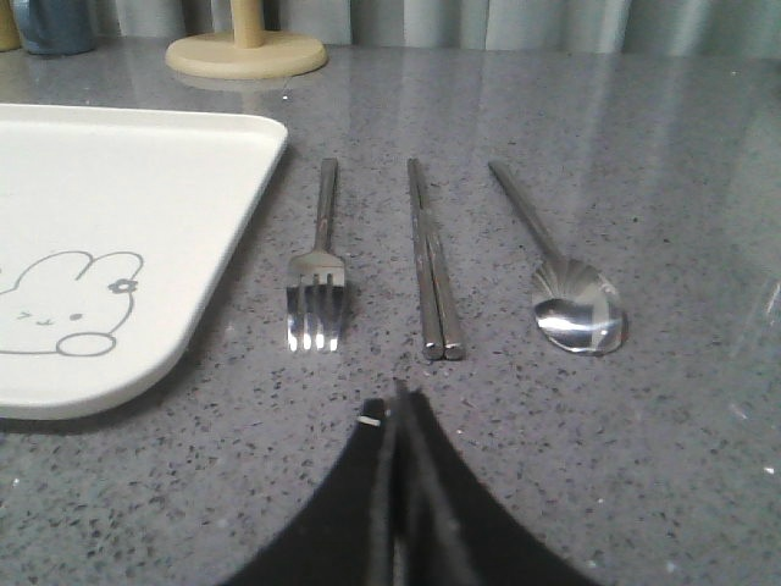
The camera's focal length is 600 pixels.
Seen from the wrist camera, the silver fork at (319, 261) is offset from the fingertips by 3.2 centimetres to the left.
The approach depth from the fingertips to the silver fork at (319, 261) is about 13.5 centimetres.
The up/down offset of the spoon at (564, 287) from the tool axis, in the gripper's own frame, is 2.4 centimetres down.
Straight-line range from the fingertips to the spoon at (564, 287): 16.3 centimetres.
